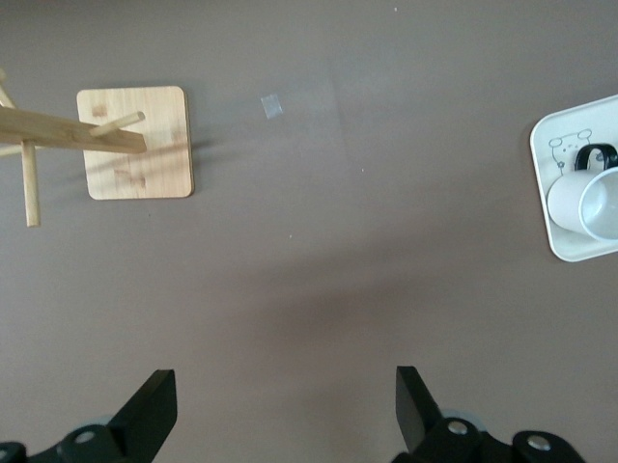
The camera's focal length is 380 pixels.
- the spot at (516, 359) z-depth: 58.5 cm
- the spot at (351, 168) z distance from camera: 54.7 cm
- the spot at (266, 76) camera range: 53.1 cm
- d(the spot at (239, 230), the spot at (283, 445)): 37.2 cm
